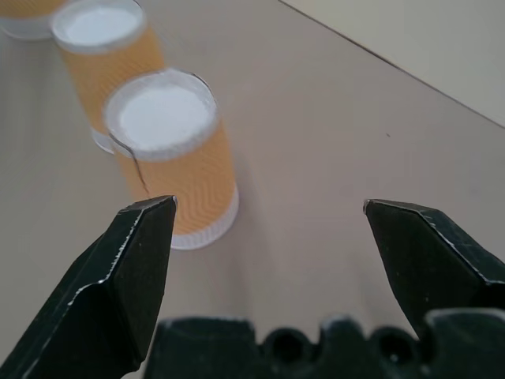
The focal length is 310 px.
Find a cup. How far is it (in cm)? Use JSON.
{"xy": [166, 126], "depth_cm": 14.1}
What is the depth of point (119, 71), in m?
0.183
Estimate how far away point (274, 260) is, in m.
0.190
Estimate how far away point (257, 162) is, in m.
0.230
